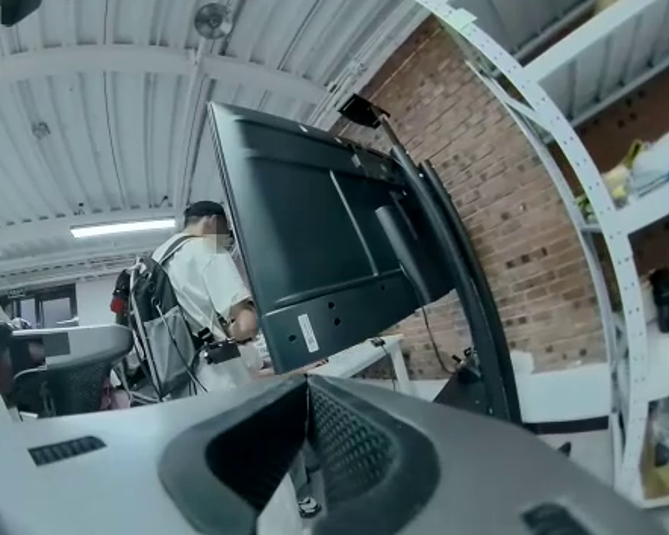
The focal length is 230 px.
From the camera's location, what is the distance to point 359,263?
1.720 feet

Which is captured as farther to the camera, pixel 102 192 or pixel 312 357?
pixel 102 192

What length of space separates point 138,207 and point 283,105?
2.191 meters

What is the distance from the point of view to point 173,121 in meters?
1.456

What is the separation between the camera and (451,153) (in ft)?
3.864

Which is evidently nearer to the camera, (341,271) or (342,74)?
(341,271)

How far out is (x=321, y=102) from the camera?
171.0cm

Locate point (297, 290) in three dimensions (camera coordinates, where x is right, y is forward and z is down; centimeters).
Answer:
(-6.6, 40.2, 4.2)

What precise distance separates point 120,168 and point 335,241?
2.524 m

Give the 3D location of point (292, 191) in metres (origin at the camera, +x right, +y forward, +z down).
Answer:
(-0.092, 0.494, -0.173)

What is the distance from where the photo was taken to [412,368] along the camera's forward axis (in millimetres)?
1592

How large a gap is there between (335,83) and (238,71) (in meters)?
0.751

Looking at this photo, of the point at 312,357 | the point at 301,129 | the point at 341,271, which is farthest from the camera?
the point at 301,129

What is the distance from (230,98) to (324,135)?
1539 mm

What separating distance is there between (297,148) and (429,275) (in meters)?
0.509

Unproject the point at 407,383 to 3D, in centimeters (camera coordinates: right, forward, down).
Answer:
(50.9, 144.4, 77.9)

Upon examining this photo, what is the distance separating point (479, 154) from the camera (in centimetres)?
107.1

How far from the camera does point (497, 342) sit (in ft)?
2.289

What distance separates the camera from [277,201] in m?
0.456

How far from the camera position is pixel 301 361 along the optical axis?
0.346 m

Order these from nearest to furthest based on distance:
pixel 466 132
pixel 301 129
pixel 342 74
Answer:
pixel 301 129 < pixel 466 132 < pixel 342 74

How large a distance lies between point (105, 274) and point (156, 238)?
1.461 m
